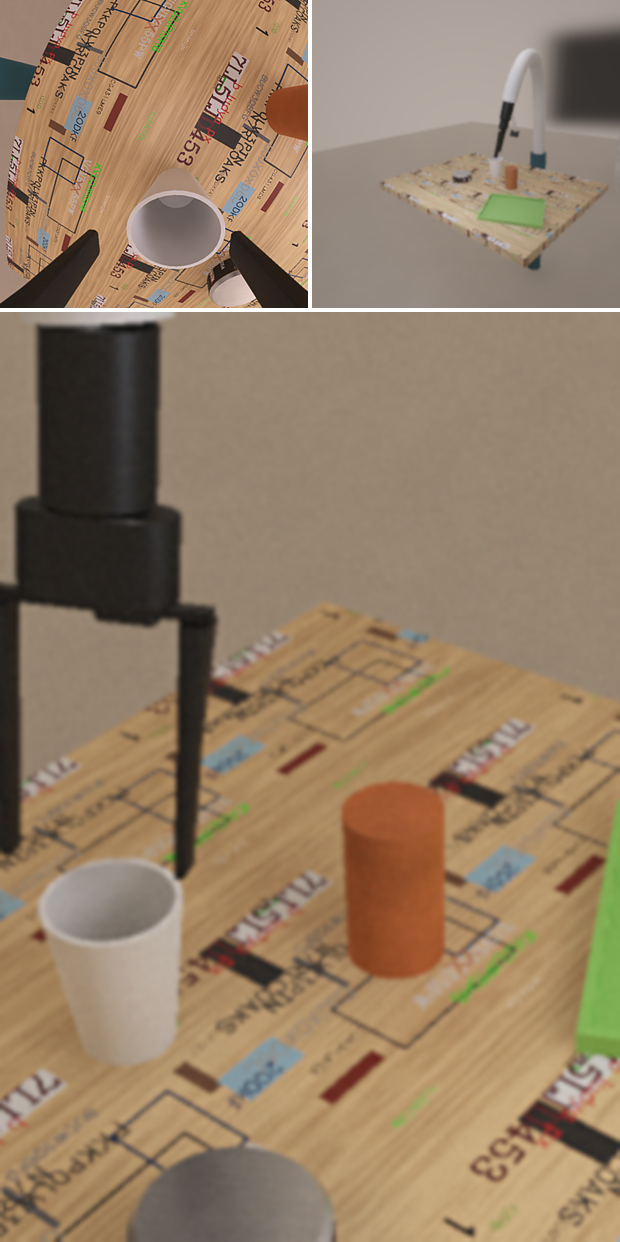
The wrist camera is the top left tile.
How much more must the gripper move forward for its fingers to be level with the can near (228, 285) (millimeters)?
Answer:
86mm in the pointing direction.
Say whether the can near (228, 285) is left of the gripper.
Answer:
No.
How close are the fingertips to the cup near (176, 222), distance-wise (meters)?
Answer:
The cup near (176, 222) is 0.076m away.
